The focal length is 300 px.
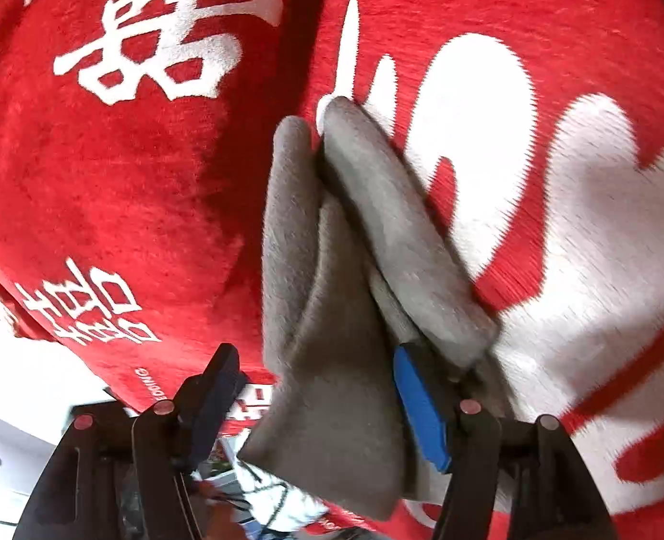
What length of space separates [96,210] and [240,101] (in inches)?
8.79

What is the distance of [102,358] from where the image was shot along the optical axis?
562mm

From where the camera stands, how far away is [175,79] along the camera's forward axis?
0.19 metres

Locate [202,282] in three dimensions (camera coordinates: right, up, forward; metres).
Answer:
(-0.191, -0.018, 0.410)

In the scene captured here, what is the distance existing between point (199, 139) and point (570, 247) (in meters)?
0.29

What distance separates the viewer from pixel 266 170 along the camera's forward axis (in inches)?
12.69

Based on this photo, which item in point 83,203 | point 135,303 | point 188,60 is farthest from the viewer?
point 135,303

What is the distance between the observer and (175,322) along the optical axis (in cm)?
47.3

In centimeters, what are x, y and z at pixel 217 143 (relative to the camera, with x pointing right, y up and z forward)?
(-11.2, 12.6, 25.9)

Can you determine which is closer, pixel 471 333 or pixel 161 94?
pixel 471 333

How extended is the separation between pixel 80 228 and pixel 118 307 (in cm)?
18.5

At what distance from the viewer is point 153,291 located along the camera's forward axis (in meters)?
0.40

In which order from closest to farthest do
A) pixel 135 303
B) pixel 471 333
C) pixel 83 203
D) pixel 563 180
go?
pixel 563 180 → pixel 471 333 → pixel 83 203 → pixel 135 303

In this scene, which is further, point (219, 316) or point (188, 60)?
point (219, 316)

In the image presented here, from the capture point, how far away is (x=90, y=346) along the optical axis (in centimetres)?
51.2

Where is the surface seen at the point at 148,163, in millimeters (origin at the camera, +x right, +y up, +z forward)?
(-188, 111, 248)

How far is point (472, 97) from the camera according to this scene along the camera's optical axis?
0.09 m

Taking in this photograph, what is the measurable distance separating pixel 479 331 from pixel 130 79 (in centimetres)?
31.3

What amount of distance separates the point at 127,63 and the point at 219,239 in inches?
9.68

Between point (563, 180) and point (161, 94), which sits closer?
point (563, 180)

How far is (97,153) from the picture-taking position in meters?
0.22

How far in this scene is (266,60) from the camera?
0.698 ft
